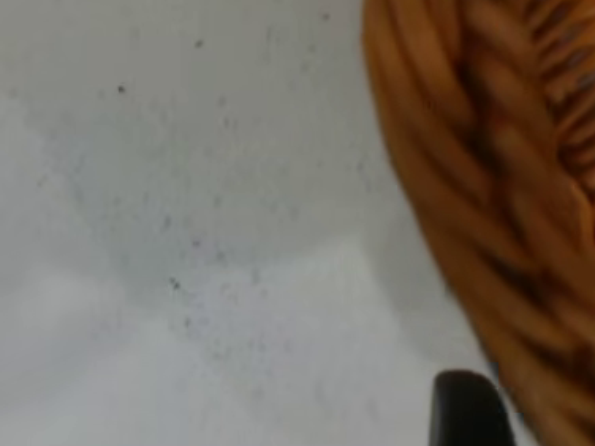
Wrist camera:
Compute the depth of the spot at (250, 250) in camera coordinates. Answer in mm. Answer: Roughly 205mm.
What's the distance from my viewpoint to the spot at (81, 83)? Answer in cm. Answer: Roughly 18.2cm.
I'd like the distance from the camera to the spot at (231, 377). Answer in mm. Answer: Roughly 217mm.
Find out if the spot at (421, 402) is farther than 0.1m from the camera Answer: Yes.
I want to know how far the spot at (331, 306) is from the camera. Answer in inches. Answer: Roughly 8.5in.
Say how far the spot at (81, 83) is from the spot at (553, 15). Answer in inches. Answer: Roughly 3.5in.
